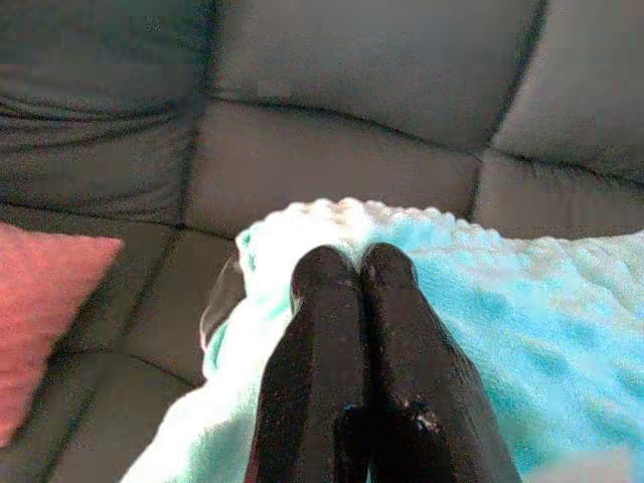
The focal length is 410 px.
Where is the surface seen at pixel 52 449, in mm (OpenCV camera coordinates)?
(-277, 206, 412)

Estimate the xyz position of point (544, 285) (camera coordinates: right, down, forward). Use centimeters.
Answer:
(6.5, 1.2, 12.3)

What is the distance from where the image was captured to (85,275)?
0.50 metres

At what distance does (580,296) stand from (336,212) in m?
0.08

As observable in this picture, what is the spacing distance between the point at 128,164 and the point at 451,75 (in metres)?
0.56

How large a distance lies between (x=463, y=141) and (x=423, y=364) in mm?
772

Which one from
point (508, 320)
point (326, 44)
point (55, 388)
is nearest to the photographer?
point (508, 320)

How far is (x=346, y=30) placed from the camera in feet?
2.08

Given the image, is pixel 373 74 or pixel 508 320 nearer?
pixel 508 320

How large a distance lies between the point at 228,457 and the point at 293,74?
67.8 centimetres

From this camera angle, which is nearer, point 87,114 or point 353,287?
point 353,287

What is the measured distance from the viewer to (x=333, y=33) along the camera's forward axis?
2.092 ft

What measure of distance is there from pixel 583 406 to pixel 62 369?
0.54 m

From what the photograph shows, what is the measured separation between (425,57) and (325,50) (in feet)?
0.53

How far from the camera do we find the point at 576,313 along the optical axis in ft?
0.38

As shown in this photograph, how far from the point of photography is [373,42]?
643 mm

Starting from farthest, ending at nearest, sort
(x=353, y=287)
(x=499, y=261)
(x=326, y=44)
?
(x=326, y=44) > (x=499, y=261) > (x=353, y=287)

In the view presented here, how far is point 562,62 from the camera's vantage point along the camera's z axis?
2.254 ft

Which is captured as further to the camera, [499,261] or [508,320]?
[499,261]

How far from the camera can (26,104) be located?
2.006ft

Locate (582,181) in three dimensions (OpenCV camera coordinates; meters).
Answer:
(0.499, -0.124, 0.803)

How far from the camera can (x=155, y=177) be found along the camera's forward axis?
28.05 inches

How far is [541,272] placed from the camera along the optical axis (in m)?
0.14
